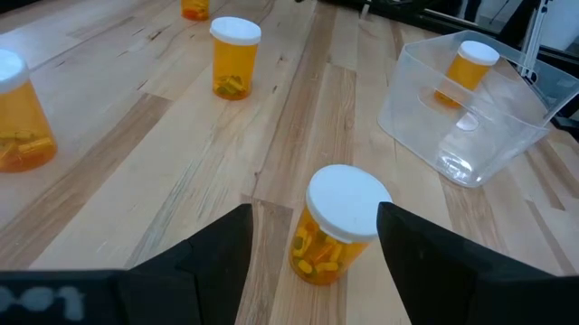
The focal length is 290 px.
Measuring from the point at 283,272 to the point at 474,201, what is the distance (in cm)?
20.1

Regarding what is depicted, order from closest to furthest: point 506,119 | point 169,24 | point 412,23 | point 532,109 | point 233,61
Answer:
1. point 506,119
2. point 233,61
3. point 169,24
4. point 532,109
5. point 412,23

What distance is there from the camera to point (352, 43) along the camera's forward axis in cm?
48.0

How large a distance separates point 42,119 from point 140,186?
0.08 meters

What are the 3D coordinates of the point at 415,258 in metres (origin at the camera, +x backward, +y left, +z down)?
(-0.078, -0.033, 0.025)

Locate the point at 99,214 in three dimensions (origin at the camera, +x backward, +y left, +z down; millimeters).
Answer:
(-189, 125, 32)

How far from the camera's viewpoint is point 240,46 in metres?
0.26

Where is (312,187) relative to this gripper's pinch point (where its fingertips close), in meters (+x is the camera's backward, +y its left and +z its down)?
(-0.043, -0.001, -0.008)

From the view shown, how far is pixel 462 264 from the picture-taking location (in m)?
0.06

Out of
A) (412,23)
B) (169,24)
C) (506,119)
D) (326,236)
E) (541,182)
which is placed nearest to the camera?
(326,236)

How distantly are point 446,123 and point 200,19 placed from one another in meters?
0.36

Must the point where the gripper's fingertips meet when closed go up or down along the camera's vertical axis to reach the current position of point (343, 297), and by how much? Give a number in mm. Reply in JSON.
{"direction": "down", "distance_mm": 65}

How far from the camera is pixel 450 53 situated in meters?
0.37

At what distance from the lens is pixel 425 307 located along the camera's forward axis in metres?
0.07

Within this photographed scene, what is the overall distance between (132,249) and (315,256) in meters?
0.11

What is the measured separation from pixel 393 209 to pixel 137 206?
173 millimetres

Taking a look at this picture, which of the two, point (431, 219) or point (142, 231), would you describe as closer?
point (142, 231)

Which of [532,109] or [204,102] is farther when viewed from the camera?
[532,109]

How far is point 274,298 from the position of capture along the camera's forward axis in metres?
0.18

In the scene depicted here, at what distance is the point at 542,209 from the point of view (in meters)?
0.29

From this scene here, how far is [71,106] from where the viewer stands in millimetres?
249

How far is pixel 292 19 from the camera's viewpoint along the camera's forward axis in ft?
1.63

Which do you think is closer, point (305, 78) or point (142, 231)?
point (142, 231)

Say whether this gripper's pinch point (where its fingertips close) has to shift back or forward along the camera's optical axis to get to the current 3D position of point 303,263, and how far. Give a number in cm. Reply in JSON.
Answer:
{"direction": "forward", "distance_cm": 6.9}

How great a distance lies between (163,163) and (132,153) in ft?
0.09

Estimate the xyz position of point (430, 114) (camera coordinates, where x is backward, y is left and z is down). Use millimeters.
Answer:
(-272, -129, -48)

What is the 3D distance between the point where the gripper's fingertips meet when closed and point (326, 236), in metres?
0.04
